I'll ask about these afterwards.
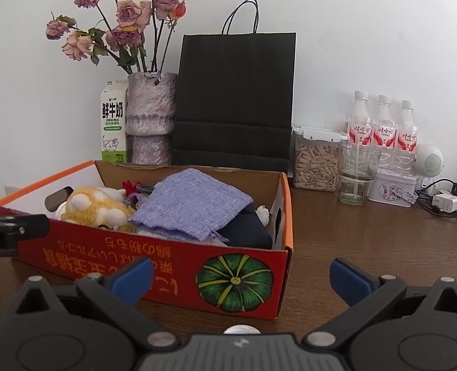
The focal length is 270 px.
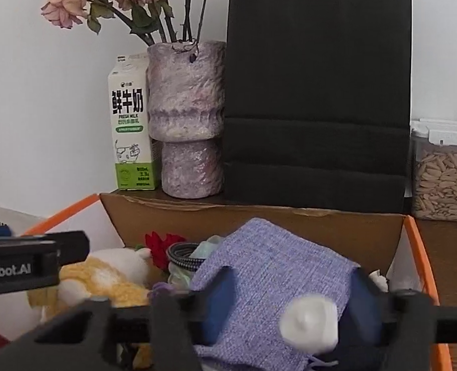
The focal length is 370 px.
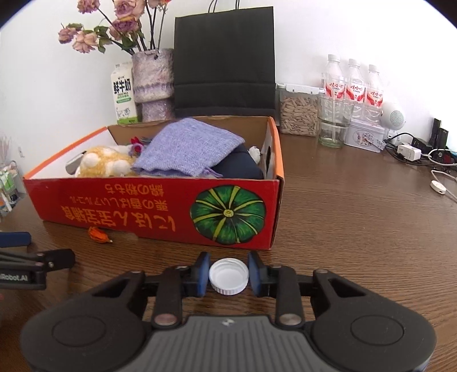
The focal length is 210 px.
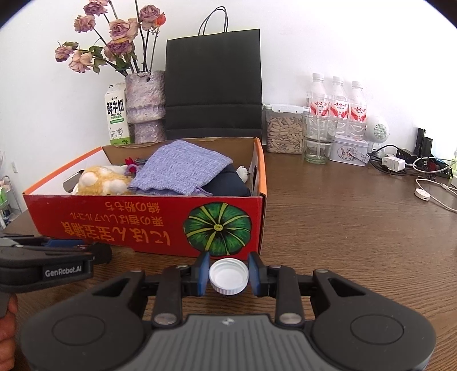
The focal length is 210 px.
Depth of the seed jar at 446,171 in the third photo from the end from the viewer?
42.6 centimetres from the camera.

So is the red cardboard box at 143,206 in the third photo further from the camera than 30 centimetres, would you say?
no

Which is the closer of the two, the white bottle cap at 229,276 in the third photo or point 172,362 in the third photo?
The closer one is point 172,362 in the third photo.

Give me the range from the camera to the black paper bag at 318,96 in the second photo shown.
Its depth is about 47.1 centimetres.

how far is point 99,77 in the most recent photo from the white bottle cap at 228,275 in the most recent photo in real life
About 85.6 centimetres.

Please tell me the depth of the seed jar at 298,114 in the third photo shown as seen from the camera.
I'd estimate 46.3 centimetres.

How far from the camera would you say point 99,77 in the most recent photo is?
I'd estimate 58.5 centimetres.

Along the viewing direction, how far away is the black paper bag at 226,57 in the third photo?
The depth is 41.8 centimetres.

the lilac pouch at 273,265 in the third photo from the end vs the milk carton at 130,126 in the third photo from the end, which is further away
Probably the milk carton.

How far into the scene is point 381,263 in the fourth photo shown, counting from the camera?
Looks like 18.4 centimetres.

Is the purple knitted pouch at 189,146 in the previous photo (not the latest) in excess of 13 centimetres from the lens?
yes

